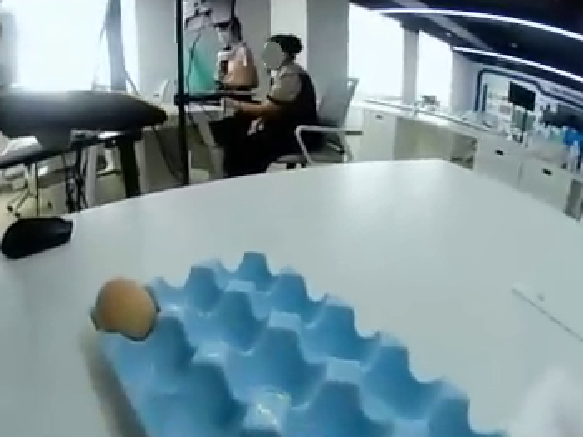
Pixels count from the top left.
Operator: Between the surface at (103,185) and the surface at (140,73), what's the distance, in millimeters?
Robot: around 1988mm
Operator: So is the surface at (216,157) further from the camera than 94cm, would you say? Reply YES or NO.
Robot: YES
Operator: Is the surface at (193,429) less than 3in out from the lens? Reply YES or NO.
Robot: NO
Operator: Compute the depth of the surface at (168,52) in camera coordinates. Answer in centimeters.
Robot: around 390.9cm
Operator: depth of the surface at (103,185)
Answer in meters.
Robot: around 2.594m
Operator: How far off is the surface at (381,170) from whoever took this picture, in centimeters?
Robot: around 75.3cm
